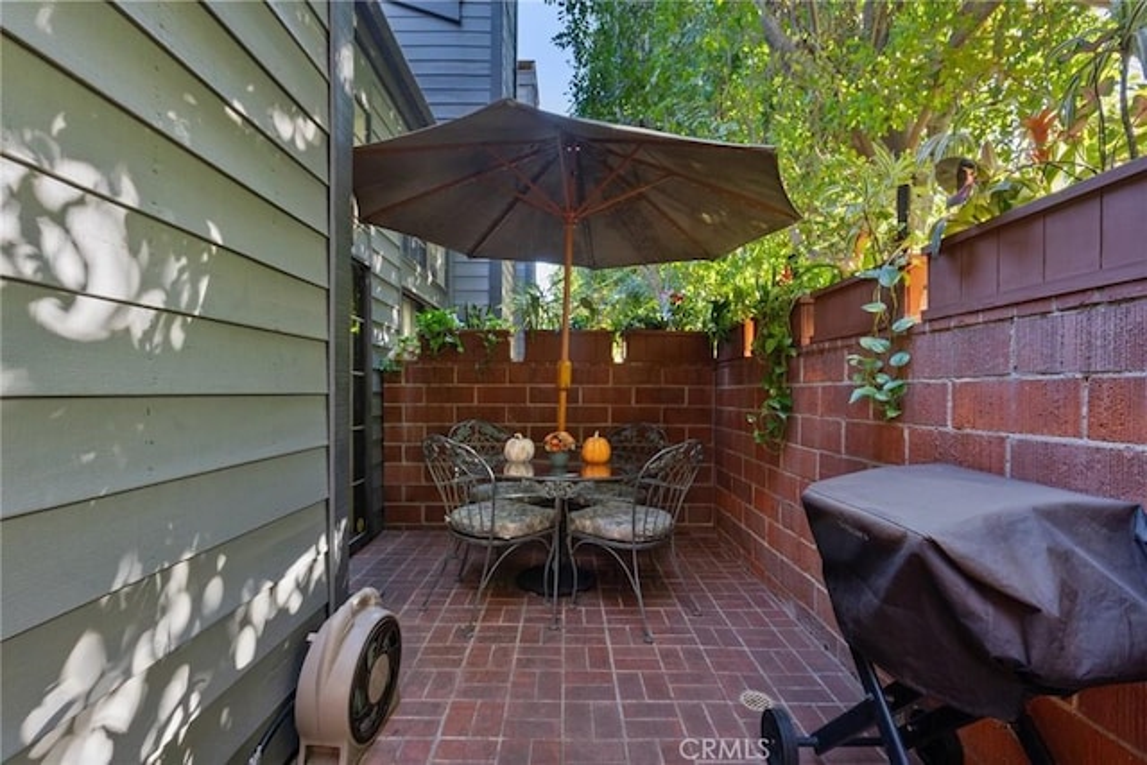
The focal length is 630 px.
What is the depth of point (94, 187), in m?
1.449
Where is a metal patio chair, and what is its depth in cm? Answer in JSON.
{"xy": [640, 518], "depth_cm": 316.5}
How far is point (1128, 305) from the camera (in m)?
1.578
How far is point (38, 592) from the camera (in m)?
1.347
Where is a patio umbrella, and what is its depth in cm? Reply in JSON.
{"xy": [569, 196], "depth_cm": 329.8}
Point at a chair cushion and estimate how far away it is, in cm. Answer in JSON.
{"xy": [506, 520], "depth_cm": 314.9}
